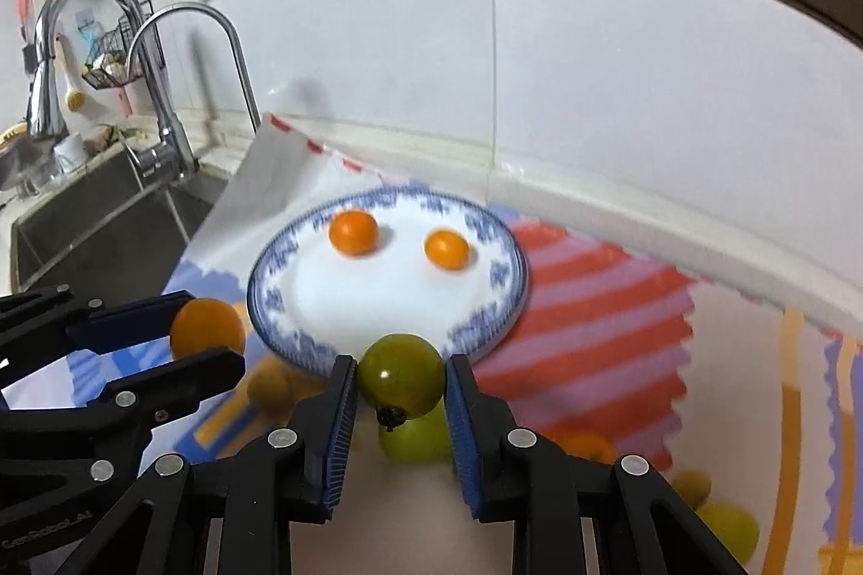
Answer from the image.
**A vertical partition drawn in the image halfway between the small dark green tomato at (400,374) and the yellow-green fruit at (691,484) splits the picture in two. Which part holds the small dark green tomato at (400,374): right or left?**
left

**If a robot used the small dark green tomato at (400,374)'s position as its estimate of where the yellow-green fruit at (691,484) is, which way would that estimate be off in the image, left or right?**
left

